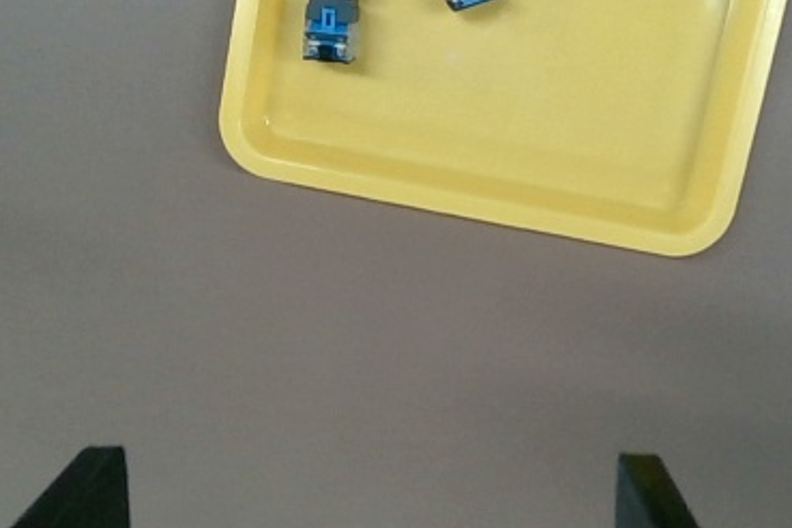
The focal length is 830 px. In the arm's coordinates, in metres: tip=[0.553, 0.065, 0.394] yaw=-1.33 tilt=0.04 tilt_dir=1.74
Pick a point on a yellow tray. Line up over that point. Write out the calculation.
Yellow tray: pixel (580, 106)
Spot straight below the gripper: (437, 195)
Error right in the picture: about 0.095 m
Error up in the picture: about 0.055 m
Picture right, in the arm's axes = (cos(yaw), sin(yaw)) = (cos(-1.33), sin(-1.33)) = (0.238, -0.971)
Picture up, in the arm's axes = (-sin(yaw), cos(yaw)) = (0.971, 0.238)
Move = error right * picture right + error up * picture up = 0.095 * (0.238, -0.971) + 0.055 * (0.971, 0.238) = (0.076, -0.079) m
New position = tip + move = (0.553, 0.065) + (0.076, -0.079) = (0.629, -0.014) m
Distance to move = sqrt(0.076^2 + (-0.079)^2) = 0.110 m
Already lined up (within 0.02 m)? 0.110 >= 0.02, so no
